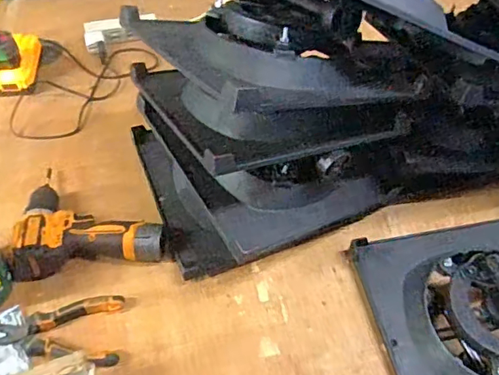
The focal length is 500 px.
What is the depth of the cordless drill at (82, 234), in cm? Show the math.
Edges: (9, 249), (163, 226)
Physical size ≈ 23.0 cm
Size in the image = √((163 − 9)² + (249 − 226)²) = 156 px
Depth = focal length × physical size ÷ size in the image = 500 × 23.0 ÷ 156 = 73.7 cm
